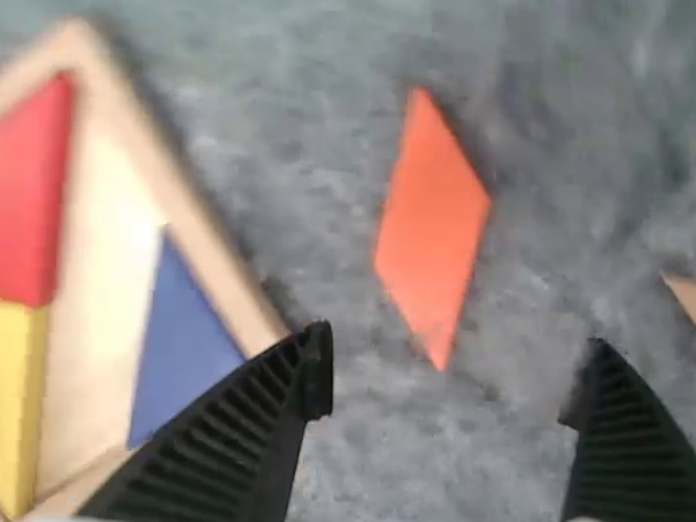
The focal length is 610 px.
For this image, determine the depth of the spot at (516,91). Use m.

0.153

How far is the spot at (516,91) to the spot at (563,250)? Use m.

0.043

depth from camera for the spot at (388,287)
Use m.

0.170

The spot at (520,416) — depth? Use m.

0.170

